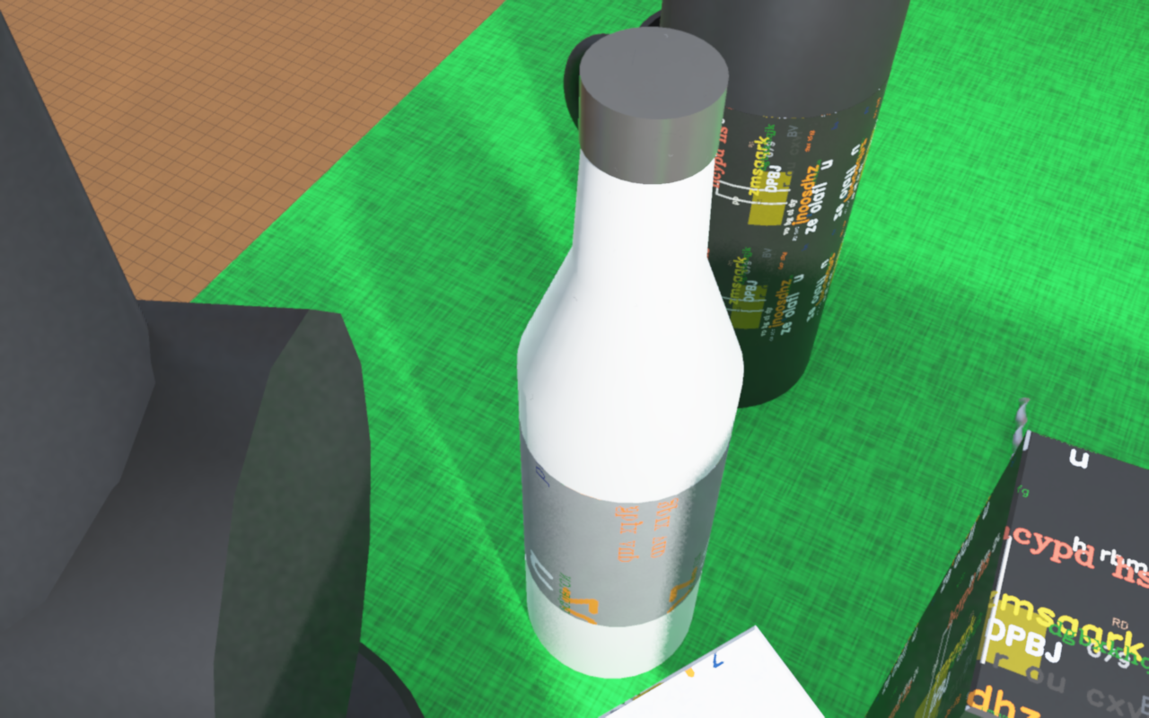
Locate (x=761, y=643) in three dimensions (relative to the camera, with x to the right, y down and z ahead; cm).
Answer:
(2.7, 4.1, 16.3)

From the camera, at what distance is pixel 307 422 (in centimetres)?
19.6

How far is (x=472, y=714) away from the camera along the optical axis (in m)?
0.38

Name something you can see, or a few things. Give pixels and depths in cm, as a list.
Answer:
- bottle (629, 366): 26.7 cm

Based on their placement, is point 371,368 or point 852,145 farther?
point 371,368

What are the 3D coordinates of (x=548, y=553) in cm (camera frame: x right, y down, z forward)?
(-0.8, 5.8, 33.9)

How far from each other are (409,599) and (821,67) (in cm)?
22.9

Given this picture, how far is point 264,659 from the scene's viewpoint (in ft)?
0.58

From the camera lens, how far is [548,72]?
1.962 feet

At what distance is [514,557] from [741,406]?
4.47 inches

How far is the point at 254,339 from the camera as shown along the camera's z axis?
0.18 metres

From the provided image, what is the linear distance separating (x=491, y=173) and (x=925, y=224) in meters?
0.21

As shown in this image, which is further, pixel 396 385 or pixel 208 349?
pixel 396 385

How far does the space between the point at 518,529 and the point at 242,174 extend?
138.2 centimetres

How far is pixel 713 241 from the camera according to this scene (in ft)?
1.28

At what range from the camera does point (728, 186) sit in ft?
1.21

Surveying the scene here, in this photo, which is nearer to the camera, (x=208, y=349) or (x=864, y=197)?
(x=208, y=349)

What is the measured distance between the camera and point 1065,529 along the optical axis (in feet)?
0.67
